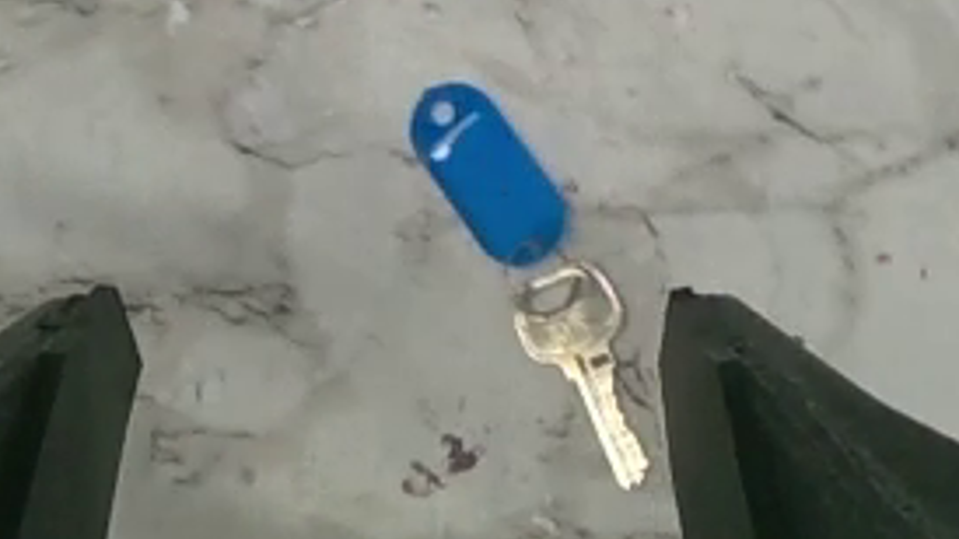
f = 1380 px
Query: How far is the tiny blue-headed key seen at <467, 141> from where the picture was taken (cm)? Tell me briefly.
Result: About 33 centimeters from the camera.
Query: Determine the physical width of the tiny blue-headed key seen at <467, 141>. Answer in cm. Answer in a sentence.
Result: It measures about 2 centimeters.
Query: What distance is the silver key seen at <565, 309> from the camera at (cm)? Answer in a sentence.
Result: I'd say 32 centimeters.
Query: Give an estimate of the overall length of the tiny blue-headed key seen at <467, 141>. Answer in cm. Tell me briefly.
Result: Around 5 centimeters long.
